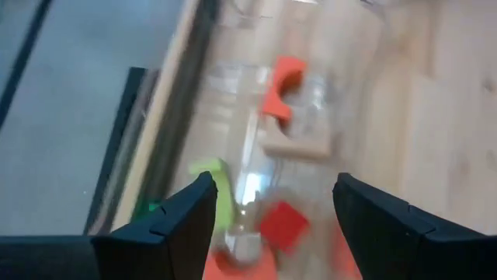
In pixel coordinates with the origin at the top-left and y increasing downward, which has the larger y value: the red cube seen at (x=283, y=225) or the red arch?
the red cube
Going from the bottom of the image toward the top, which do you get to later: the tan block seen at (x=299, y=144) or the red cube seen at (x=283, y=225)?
the tan block
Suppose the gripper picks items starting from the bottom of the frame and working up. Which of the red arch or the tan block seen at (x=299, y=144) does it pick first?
the tan block
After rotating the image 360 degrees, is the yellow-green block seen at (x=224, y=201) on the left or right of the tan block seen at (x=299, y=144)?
left
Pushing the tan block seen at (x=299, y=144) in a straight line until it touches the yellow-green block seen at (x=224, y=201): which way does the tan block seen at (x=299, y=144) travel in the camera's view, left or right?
left
